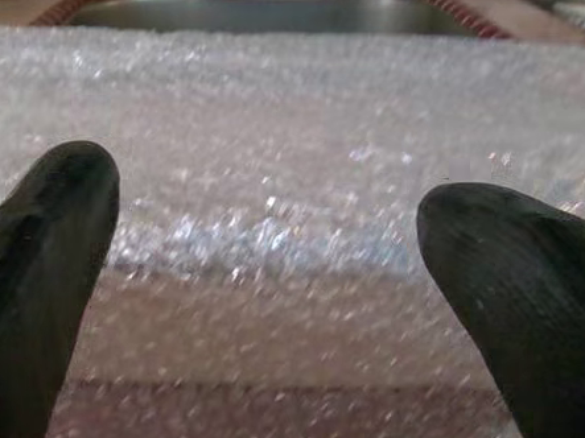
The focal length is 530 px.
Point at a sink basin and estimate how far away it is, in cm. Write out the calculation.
Position in the image: (371, 13)
Opposite edges: (77, 10), (451, 16)
Apparent size = sqrt((451 - 77)^2 + (16 - 10)^2) = 374 px
True size: about 39.8 cm
Depth = focal length * true size / apparent size = 530 * 39.8 / 374 = 56.4 cm
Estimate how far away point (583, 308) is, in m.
0.062
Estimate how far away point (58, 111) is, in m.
0.249
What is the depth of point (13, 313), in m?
0.064
